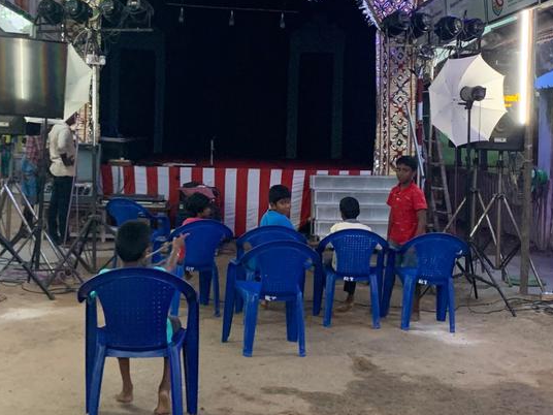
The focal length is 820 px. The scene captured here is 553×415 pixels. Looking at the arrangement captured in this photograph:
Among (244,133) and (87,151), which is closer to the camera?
(87,151)

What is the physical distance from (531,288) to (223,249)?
156 inches

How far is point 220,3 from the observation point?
41.8 feet

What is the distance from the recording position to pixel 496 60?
9.51 m

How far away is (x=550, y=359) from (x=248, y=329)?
204 centimetres

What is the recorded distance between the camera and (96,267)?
842cm

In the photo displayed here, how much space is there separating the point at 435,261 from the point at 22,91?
11.7 ft

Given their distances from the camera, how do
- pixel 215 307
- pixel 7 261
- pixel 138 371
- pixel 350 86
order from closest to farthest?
pixel 138 371, pixel 215 307, pixel 7 261, pixel 350 86

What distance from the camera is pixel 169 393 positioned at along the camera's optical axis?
4254 mm

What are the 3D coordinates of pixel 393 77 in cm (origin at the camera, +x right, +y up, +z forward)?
(158, 176, 1104)

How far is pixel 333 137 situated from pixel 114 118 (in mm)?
3662

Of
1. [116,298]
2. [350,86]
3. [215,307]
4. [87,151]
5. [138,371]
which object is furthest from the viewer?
[350,86]

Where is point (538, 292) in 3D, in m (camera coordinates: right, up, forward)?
(2.48, -0.80, 7.93)

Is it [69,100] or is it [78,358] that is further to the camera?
[69,100]

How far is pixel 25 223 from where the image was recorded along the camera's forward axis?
7121 millimetres

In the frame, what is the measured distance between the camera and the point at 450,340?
239 inches

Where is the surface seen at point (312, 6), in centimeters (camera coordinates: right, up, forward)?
(57, 321, 1291)

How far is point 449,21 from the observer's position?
8.04m

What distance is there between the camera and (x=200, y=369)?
509 cm

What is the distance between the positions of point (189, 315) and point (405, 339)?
2.56 metres

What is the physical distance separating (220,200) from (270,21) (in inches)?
148

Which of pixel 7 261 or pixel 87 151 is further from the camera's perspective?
pixel 87 151

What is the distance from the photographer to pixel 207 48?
13459mm
